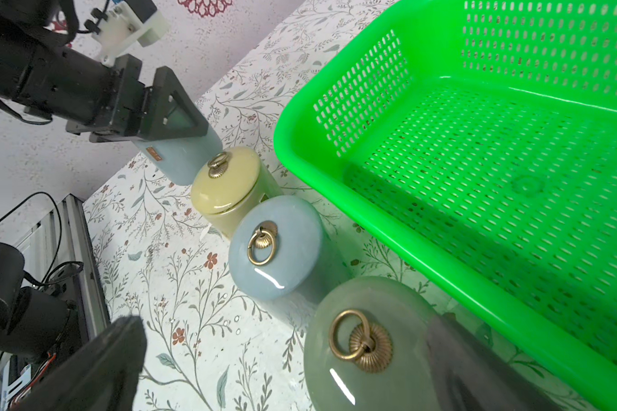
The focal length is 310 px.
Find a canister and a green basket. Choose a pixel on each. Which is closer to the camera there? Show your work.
Canister: at (286, 267), depth ≈ 21.4 cm
Green basket: at (508, 128), depth ≈ 30.3 cm
Compare the depths: 21.4 < 30.3
Closer to the camera: canister
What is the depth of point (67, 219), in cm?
56.7
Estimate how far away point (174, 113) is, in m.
0.283
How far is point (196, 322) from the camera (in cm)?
32.5
